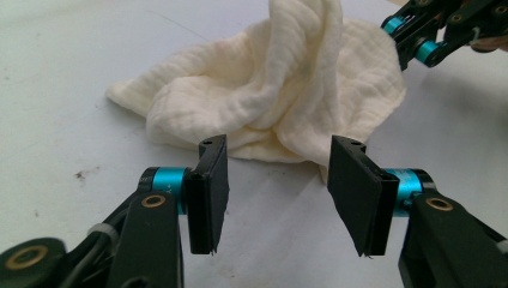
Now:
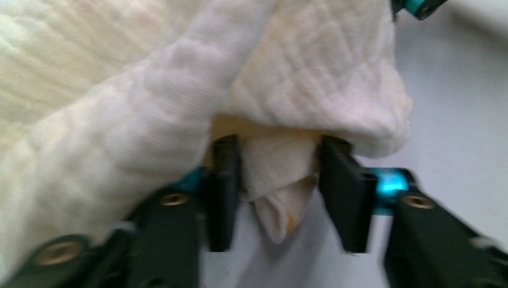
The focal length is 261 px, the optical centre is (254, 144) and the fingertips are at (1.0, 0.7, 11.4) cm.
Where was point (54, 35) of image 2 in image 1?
[202, 63]
